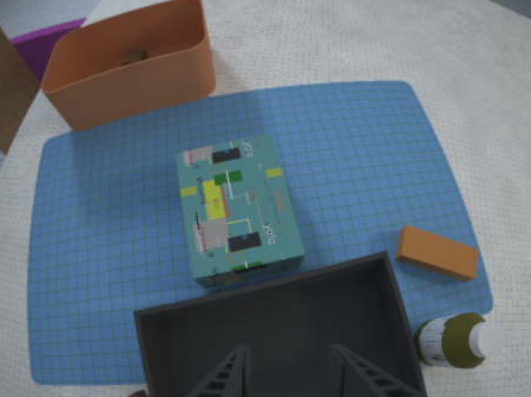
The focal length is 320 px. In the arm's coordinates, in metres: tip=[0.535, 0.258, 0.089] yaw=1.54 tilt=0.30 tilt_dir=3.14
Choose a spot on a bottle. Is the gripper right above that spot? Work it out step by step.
Bottle: at (458, 341)
Where the gripper would land: (278, 349)
Error right in the picture ≈ 0.152 m
Error up in the picture ≈ 0.000 m
Picture right, in the arm's axes = (cos(yaw), sin(yaw)) = (cos(1.54), sin(1.54)) = (0.031, 1.000)
Picture up, in the arm's axes = (-sin(yaw), cos(yaw)) = (-1.000, 0.031)
Move = error right · picture right + error up · picture up = 0.152 · (0.031, 1.000) + 0.000 · (-1.000, 0.031) = (0.005, 0.152) m
Goal = tip + move = (0.535, 0.258) + (0.005, 0.152) = (0.540, 0.410) m
Distance to move = √(0.005² + 0.152²) = 0.152 m
Lined up (within 0.02 m)? 0.152 ≥ 0.02, so no
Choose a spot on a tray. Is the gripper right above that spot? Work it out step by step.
Tray: at (282, 348)
Where the gripper would land: (278, 349)
Error right in the picture ≈ 0.004 m
Error up in the picture ≈ 0.001 m
Picture right, in the arm's axes = (cos(yaw), sin(yaw)) = (cos(1.54), sin(1.54)) = (0.031, 1.000)
Picture up, in the arm's axes = (-sin(yaw), cos(yaw)) = (-1.000, 0.031)
Move = error right · picture right + error up · picture up = 0.004 · (0.031, 1.000) + 0.001 · (-1.000, 0.031) = (-0.001, 0.004) m
Goal = tip + move = (0.535, 0.258) + (-0.001, 0.004) = (0.534, 0.262) m
Distance to move = √((-0.001)² + 0.004²) = 0.004 m
Lined up (within 0.02 m)? 0.004 < 0.02, so yes
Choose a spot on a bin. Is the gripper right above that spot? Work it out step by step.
Bin: at (137, 79)
Where the gripper would land: (278, 349)
Error right in the picture ≈ -0.175 m
Error up in the picture ≈ 0.307 m
Picture right, in the arm's axes = (cos(yaw), sin(yaw)) = (cos(1.54), sin(1.54)) = (0.031, 1.000)
Picture up, in the arm's axes = (-sin(yaw), cos(yaw)) = (-1.000, 0.031)
Move = error right · picture right + error up · picture up = -0.175 · (0.031, 1.000) + 0.307 · (-1.000, 0.031) = (-0.312, -0.165) m
Goal = tip + move = (0.535, 0.258) + (-0.312, -0.165) = (0.223, 0.093) m
Distance to move = √((-0.312)² + (-0.165)²) = 0.353 m
Lined up (within 0.02 m)? 0.353 ≥ 0.02, so no
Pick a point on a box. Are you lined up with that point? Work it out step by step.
Box: at (236, 212)
Where the gripper would land: (278, 349)
Error right in the picture ≈ -0.040 m
Error up in the picture ≈ 0.125 m
Picture right, in the arm's axes = (cos(yaw), sin(yaw)) = (cos(1.54), sin(1.54)) = (0.031, 1.000)
Picture up, in the arm's axes = (-sin(yaw), cos(yaw)) = (-1.000, 0.031)
Move = error right · picture right + error up · picture up = -0.040 · (0.031, 1.000) + 0.125 · (-1.000, 0.031) = (-0.126, -0.036) m
Goal = tip + move = (0.535, 0.258) + (-0.126, -0.036) = (0.409, 0.222) m
Distance to move = √((-0.126)² + (-0.036)²) = 0.131 m
Lined up (within 0.02 m)? 0.131 ≥ 0.02, so no
